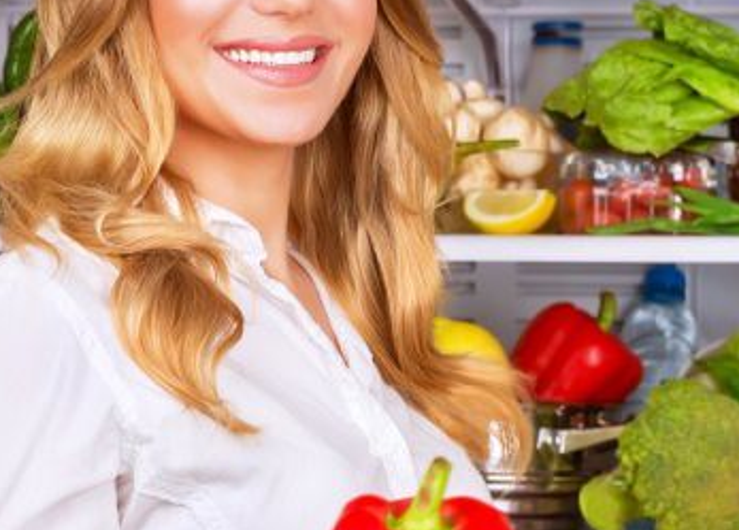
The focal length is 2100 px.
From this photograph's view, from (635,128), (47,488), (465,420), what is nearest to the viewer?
(47,488)

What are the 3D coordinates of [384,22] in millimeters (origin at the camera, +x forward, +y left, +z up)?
(1481, -10, 171)

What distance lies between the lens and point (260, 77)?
1.27 m

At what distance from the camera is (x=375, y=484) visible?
126 centimetres

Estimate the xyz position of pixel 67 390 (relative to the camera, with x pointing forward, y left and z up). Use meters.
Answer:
(1.13, 0.16, -0.07)

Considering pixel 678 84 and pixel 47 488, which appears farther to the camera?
pixel 678 84

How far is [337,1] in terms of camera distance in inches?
51.2

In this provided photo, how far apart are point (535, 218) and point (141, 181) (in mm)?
1345

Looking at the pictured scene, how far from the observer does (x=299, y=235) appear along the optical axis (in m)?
1.53

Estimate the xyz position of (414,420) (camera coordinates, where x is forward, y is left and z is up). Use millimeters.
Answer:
(1415, -30, -105)

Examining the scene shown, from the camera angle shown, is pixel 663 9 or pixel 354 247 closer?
pixel 354 247

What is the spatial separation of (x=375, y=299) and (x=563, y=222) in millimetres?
1115

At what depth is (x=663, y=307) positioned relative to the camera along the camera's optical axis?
2.82 meters

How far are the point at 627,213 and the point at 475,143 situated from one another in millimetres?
204

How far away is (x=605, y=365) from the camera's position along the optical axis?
261 cm

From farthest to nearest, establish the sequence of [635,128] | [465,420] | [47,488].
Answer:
[635,128] > [465,420] > [47,488]

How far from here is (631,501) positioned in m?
2.57

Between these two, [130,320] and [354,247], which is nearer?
[130,320]

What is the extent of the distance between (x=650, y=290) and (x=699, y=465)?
0.42 m

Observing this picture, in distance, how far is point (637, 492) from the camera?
2514 millimetres

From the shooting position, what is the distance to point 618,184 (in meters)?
2.57

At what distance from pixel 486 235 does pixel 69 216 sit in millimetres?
1368
